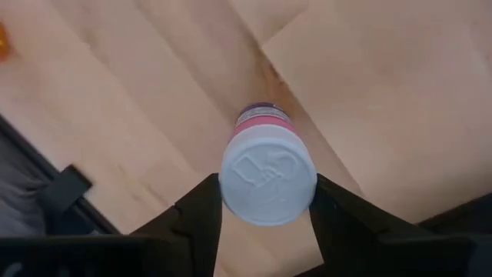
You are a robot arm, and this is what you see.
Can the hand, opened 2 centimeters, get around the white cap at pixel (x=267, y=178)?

no

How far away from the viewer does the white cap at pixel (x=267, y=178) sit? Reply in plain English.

The camera is 8.9 centimeters from the white cap at pixel (x=267, y=178).

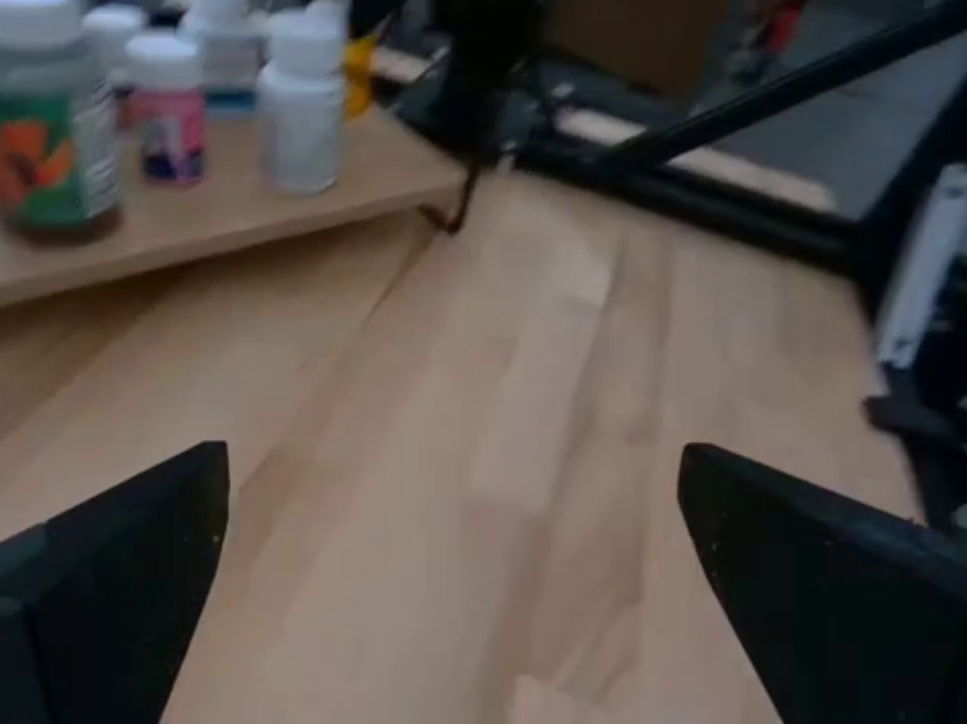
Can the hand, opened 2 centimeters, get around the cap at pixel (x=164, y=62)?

no

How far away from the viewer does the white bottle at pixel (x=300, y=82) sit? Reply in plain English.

The camera is 37.0 centimeters from the white bottle at pixel (x=300, y=82).

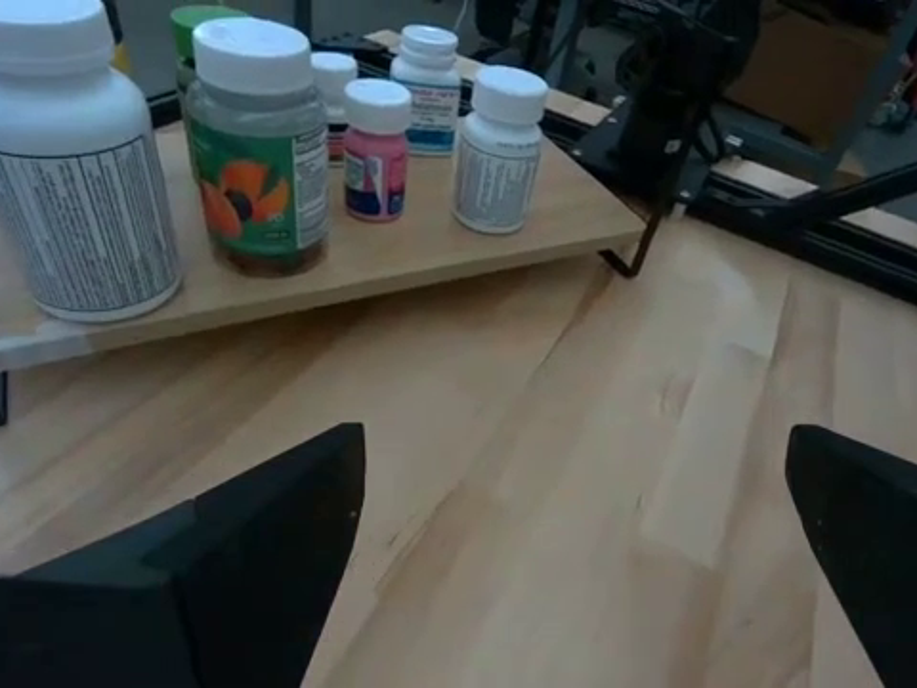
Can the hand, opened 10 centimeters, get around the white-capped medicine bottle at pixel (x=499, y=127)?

yes

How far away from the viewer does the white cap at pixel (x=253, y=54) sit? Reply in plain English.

The camera is 25.9 centimeters from the white cap at pixel (x=253, y=54).

